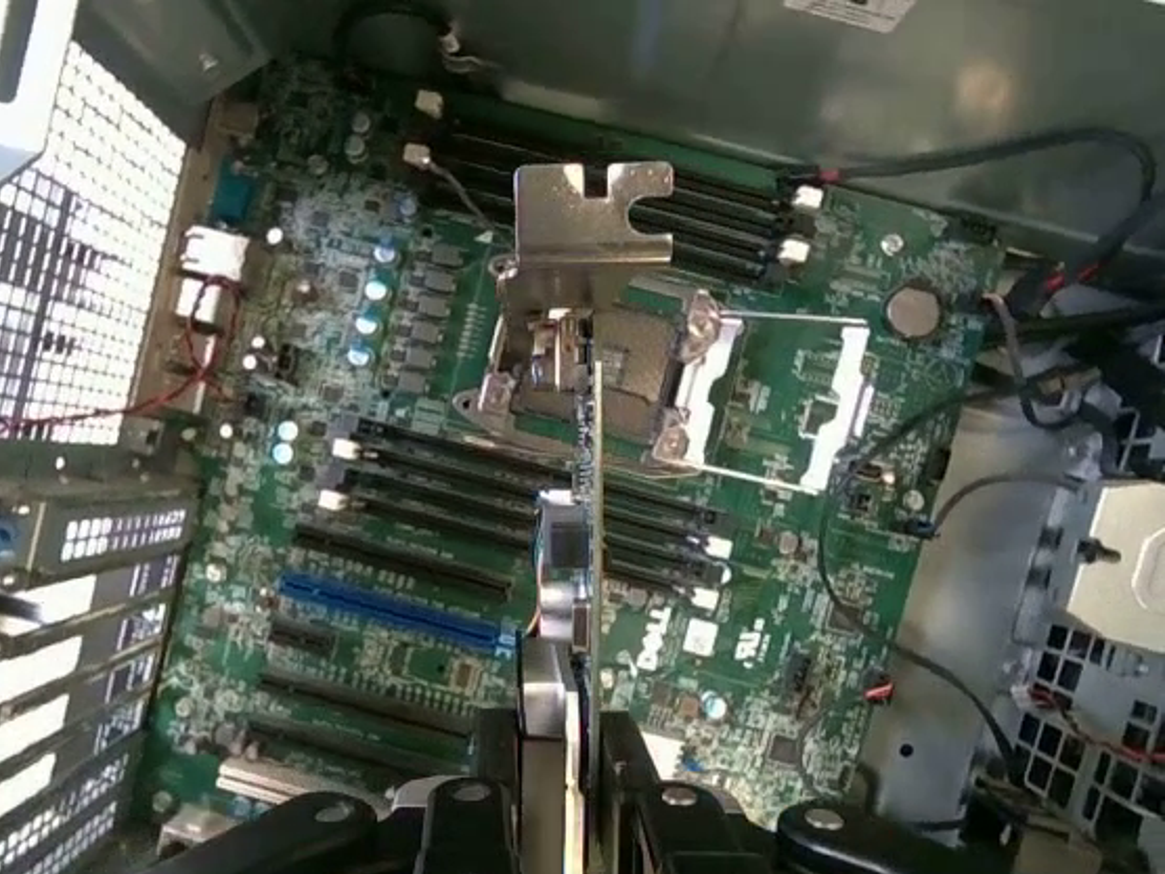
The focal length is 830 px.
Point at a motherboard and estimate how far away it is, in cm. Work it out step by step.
Position in the image: (357, 608)
Edge pixels: (190, 429), (912, 572)
Apparent size = √((912 - 190)² + (572 - 429)²) = 736 px
Real size ≈ 29.3 cm
Depth = focal length × real size / apparent size = 830 × 29.3 / 736 = 33.0 cm
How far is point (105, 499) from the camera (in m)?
0.263
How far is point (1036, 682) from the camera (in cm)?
32.6
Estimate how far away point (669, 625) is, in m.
0.329
